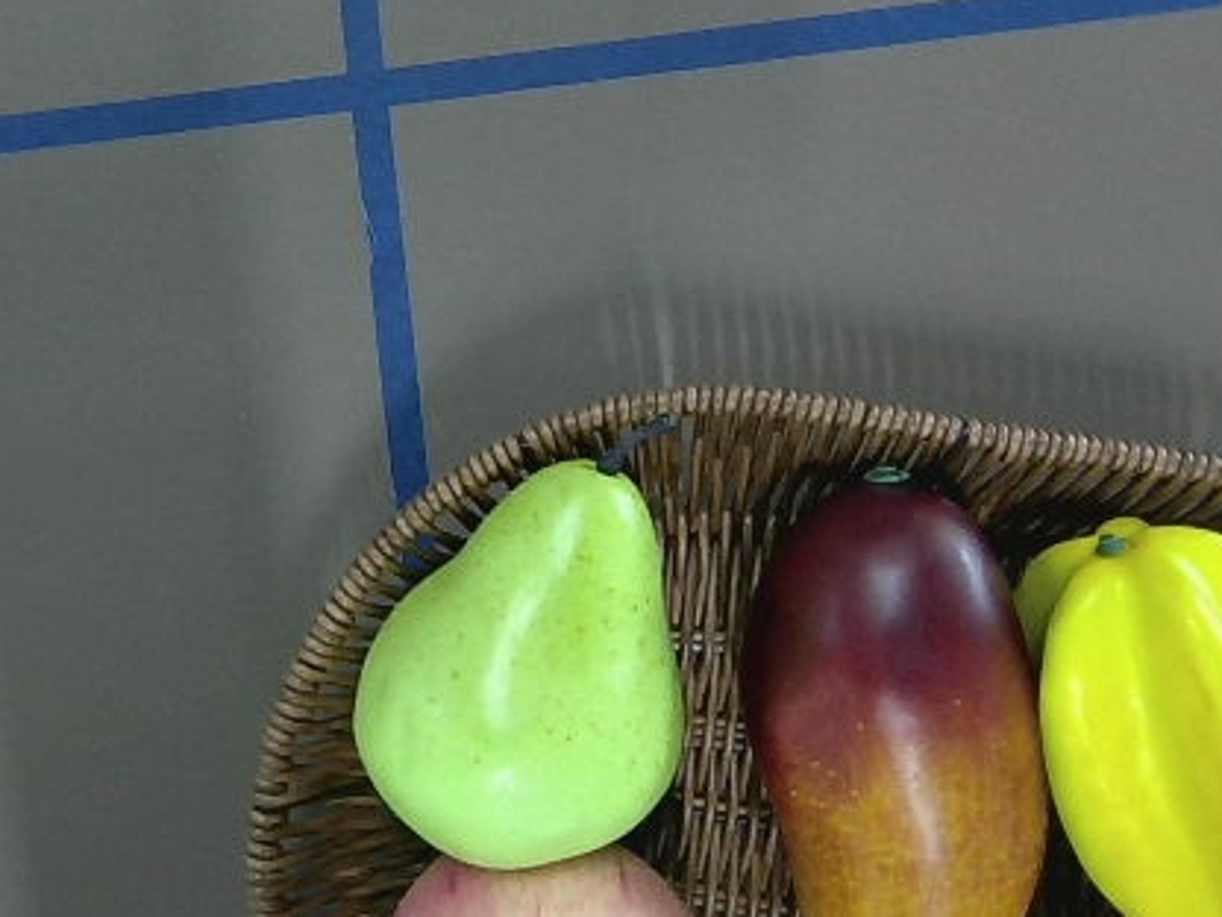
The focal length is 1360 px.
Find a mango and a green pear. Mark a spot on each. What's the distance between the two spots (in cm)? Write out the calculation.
Mango: at (903, 736), depth ≈ 29.5 cm
Green pear: at (524, 677), depth ≈ 29.2 cm
Gap in the image plane ≈ 8.4 cm
Depth gap = 29.5 − 29.2 = 0.3 cm
Distance = √(gap in the image plane² + depth gap²) = √(8.4² + 0.3²) = 8.4 cm
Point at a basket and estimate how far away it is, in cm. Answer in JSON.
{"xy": [715, 427], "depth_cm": 32.4}
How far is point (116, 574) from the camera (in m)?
0.370
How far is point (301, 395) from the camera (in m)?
0.367
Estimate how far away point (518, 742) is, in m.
0.290
